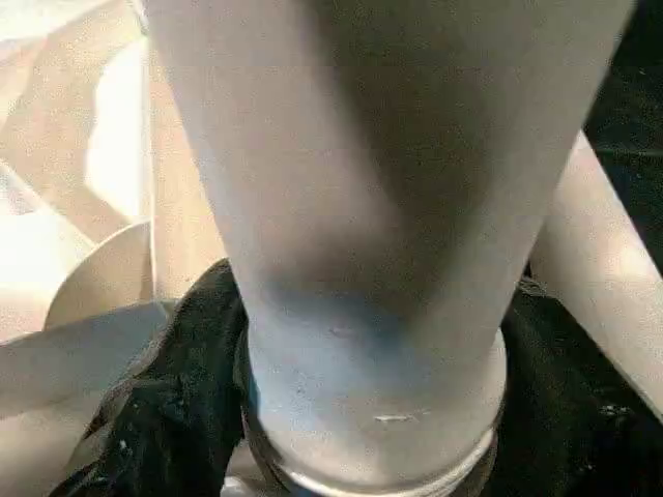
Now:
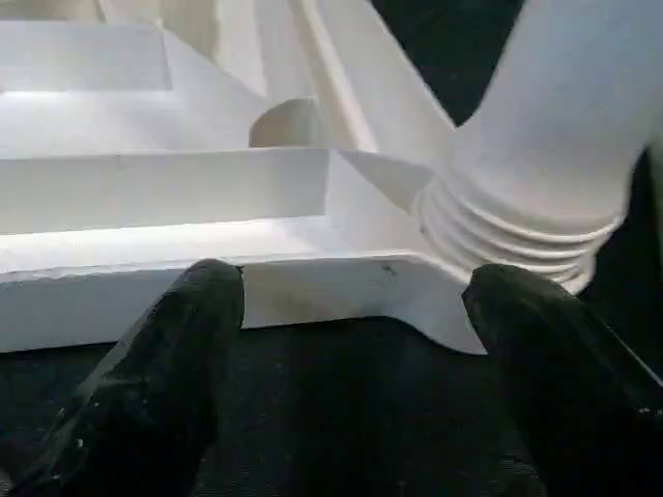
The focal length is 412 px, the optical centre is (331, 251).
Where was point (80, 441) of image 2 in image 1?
on the gripper
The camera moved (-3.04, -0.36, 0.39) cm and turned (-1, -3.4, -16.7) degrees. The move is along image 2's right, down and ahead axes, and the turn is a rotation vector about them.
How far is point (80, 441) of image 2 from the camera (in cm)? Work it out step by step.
Match in image 1: it moves with the camera, so can't triangulate
Estimated depth ~ 5.0 cm
